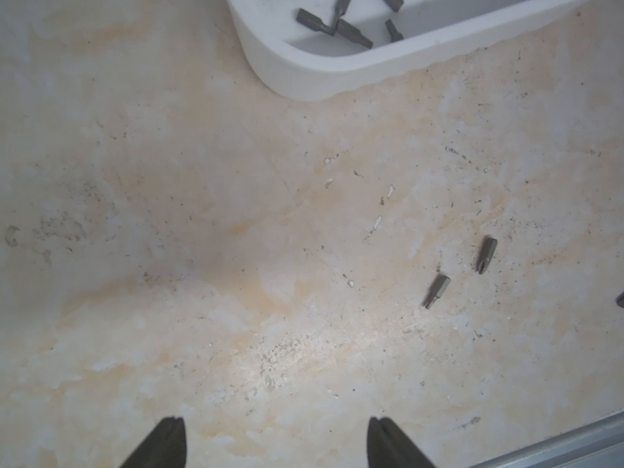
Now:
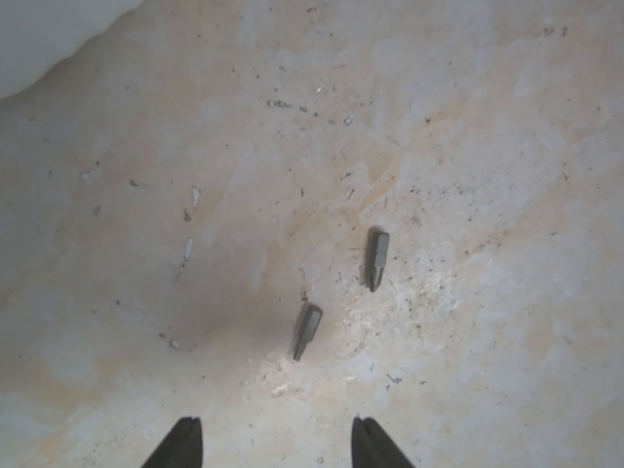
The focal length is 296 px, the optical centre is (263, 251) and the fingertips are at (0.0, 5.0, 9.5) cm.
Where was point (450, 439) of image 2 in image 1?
[502, 382]
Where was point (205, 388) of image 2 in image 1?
[362, 318]
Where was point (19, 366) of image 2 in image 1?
[240, 277]
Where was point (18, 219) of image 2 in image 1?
[275, 176]
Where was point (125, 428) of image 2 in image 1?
[300, 337]
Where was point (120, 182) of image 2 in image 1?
[348, 170]
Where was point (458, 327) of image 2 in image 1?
[520, 308]
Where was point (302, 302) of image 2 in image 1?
[436, 272]
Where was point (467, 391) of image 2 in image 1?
[517, 351]
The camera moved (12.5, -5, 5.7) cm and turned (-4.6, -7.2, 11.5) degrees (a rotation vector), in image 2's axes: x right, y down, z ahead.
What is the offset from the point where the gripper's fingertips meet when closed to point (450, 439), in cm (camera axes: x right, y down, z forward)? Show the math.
Same point in image 1: (502, 382)
Lens distortion: small
Without the rotation = (502, 382) rotated by (4.6, 7.2, -11.5) degrees = (585, 311)
Parallax in x = 585 - 450 = 135 px
Pixels from centre = 585 - 263 = 322 px
Depth = (focal length * move right - pixels from centre * move ahead) / parallax = (296 * 12.5 - 322 * 5.7) / 135 = (3700 - 1835.4) / 135 = 1864.6 / 135 = 13.8 cm
Right of the camera ~ 8.7 cm
Down from the camera ~ 8.2 cm
Offset = (right, down, depth) - fingertips = (8.7, 8.2, 13.8) - (0.0, 5.0, 9.5) = (8.7, 3.2, 4.3) cm
Between the fingers? no
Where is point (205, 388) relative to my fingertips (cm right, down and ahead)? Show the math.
Same point in image 1: (362, 318)
Lens distortion: small
Without the rotation = (362, 318) rotated by (4.6, 7.2, -11.5) degrees = (413, 271)
Parallax in x = 413 - 205 = 208 px
Pixels from centre = 413 - 263 = 150 px
Depth = (focal length * move right - pixels from centre * move ahead) / parallax = (296 * 12.5 - 150 * 5.7) / 208 = (3700 - 855) / 208 = 2845 / 208 = 13.7 cm
Right of the camera ~ -2.7 cm
Down from the camera ~ 5.9 cm
Offset = (right, down, depth) - fingertips = (-2.7, 5.9, 13.7) - (0.0, 5.0, 9.5) = (-2.7, 0.9, 4.2) cm
Between the fingers? no
